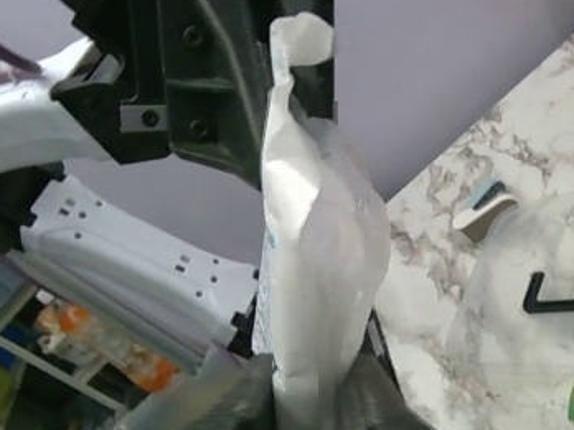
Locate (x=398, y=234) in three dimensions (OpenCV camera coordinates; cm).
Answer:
(13.0, 2.3, 75.0)

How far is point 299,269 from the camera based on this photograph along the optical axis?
0.111 metres

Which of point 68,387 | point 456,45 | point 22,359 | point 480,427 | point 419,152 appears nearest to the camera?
point 480,427

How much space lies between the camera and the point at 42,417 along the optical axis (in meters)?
2.752

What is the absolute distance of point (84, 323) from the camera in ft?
3.085

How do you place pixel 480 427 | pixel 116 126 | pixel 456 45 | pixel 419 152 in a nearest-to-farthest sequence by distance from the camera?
pixel 116 126 < pixel 480 427 < pixel 456 45 < pixel 419 152

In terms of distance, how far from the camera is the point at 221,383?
852 mm

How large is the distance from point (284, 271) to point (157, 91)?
15.2cm

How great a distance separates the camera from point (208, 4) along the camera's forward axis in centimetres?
19.7

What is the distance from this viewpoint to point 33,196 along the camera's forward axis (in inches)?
21.54

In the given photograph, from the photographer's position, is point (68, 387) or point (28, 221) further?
point (68, 387)

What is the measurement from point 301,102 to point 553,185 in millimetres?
495

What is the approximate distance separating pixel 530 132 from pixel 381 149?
0.206 m

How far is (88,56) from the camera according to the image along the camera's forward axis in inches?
15.02

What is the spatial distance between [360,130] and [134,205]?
0.305 metres

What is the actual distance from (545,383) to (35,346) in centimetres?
243.4

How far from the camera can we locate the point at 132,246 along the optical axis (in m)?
0.558

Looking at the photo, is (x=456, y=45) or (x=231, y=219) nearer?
(x=456, y=45)

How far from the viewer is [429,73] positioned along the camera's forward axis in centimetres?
78.9

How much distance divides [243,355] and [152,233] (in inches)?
5.15

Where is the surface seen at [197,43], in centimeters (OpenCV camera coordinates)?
(-2.9, -5.6, 22.4)

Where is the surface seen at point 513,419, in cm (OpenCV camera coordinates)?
(16.8, 15.1, 45.8)

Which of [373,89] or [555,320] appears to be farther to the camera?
[373,89]
